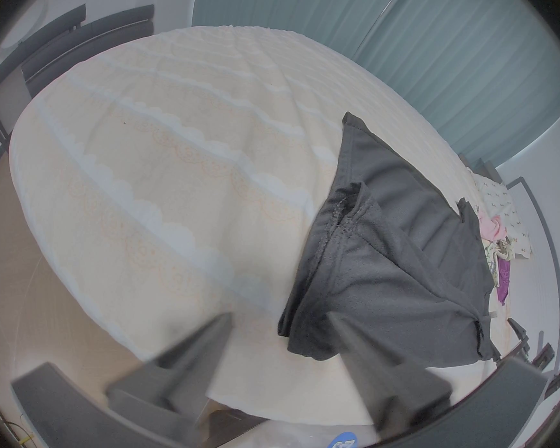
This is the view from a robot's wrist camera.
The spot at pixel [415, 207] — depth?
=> 19.0 cm
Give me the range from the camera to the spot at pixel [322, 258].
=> 11.4 cm
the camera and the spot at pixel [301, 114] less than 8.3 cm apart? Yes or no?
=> No
